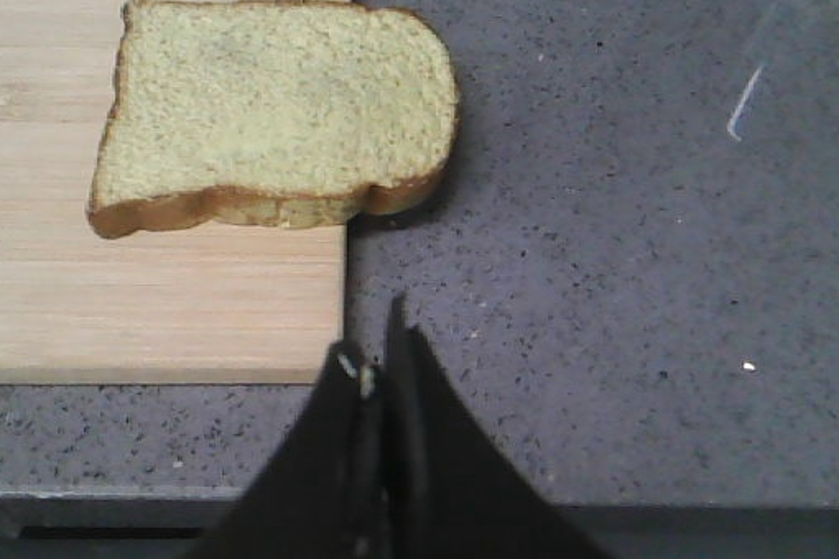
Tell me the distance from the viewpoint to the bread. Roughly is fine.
Somewhere near 32 centimeters.

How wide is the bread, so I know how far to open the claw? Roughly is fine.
Just about 14 centimeters.

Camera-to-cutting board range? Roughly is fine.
The cutting board sits about 33 centimeters away.

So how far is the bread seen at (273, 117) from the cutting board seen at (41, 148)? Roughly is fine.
Estimated: 10 centimeters.

